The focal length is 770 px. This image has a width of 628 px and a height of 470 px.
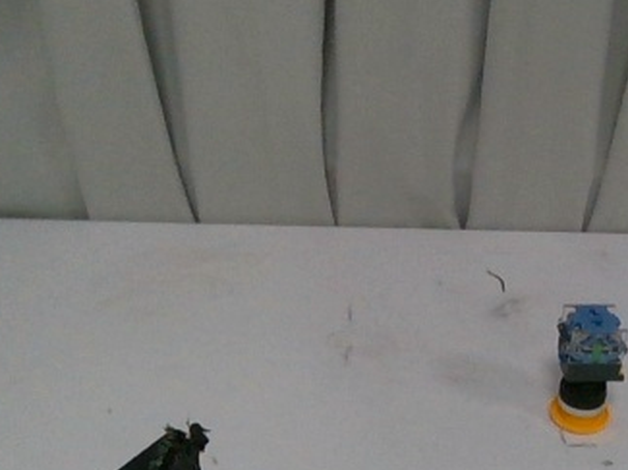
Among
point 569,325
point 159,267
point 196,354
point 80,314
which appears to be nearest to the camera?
point 569,325

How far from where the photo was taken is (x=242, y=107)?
2.100 ft

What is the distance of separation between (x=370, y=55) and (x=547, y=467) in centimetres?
33.4

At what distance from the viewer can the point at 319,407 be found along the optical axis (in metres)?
0.495

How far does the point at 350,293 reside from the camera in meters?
0.608

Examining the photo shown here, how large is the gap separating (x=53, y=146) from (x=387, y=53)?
0.982 ft

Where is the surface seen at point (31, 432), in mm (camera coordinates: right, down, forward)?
(-170, 121, 494)

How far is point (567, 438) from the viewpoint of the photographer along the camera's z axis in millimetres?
453

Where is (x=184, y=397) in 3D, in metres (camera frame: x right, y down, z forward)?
(-0.082, 0.106, 0.513)

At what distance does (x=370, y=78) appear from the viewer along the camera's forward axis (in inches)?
24.06

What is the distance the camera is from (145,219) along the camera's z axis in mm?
720

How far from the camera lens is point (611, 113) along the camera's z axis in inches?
24.05

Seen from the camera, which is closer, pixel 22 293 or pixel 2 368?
pixel 2 368

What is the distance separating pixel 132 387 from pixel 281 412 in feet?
0.342

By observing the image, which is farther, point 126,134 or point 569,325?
point 126,134

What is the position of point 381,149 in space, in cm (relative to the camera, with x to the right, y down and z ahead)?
(5.8, -7.1, 64.9)

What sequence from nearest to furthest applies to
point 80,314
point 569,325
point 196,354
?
point 569,325
point 196,354
point 80,314

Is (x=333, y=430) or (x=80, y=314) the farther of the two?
(x=80, y=314)

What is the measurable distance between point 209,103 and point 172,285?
0.485 ft

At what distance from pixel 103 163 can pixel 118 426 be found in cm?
26.8

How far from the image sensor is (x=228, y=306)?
60.1cm

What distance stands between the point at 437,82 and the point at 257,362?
10.10 inches

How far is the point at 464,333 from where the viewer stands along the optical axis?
55.4 cm
